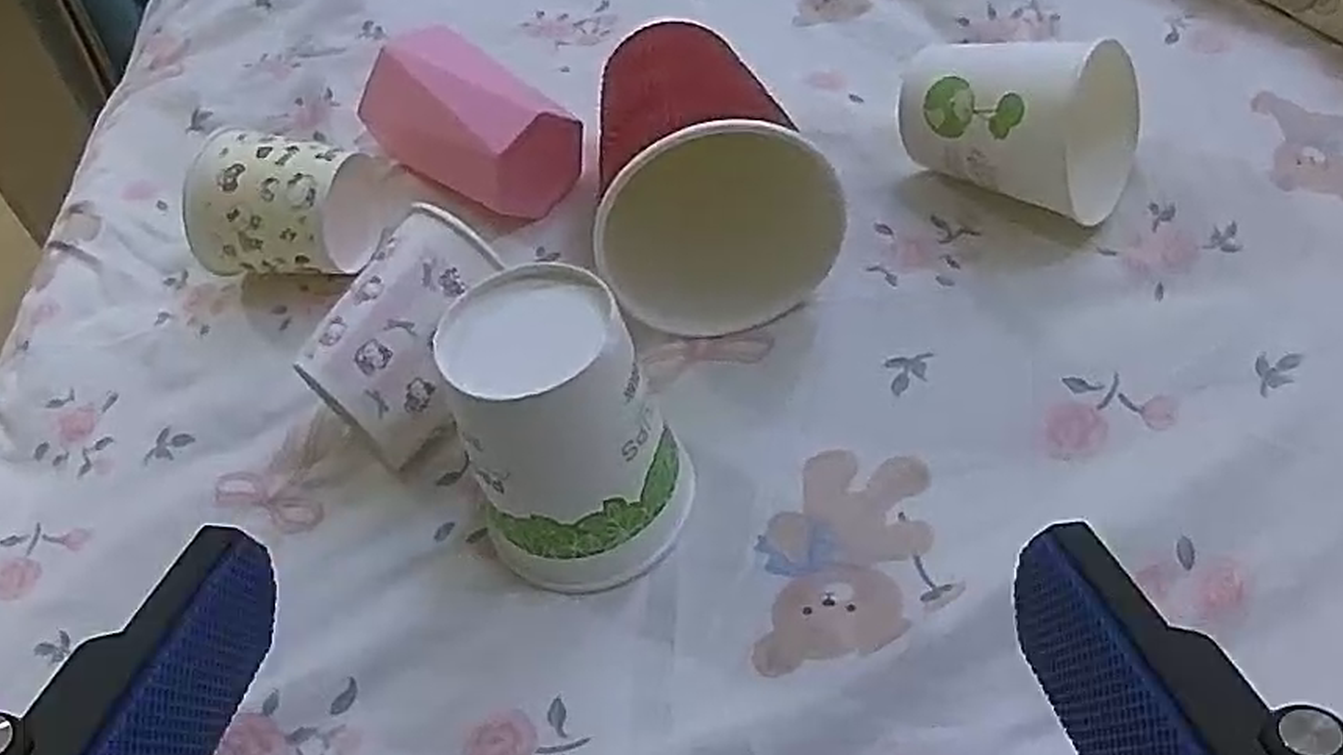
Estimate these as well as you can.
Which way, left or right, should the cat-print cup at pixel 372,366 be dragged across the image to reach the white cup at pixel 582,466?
right
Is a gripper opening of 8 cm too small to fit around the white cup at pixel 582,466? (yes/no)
no
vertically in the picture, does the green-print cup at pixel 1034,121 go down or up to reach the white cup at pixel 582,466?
down
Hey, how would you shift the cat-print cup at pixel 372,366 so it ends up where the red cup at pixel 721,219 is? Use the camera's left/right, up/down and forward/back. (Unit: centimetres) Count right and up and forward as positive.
+11, +5, +2
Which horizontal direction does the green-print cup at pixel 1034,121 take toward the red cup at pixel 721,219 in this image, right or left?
left
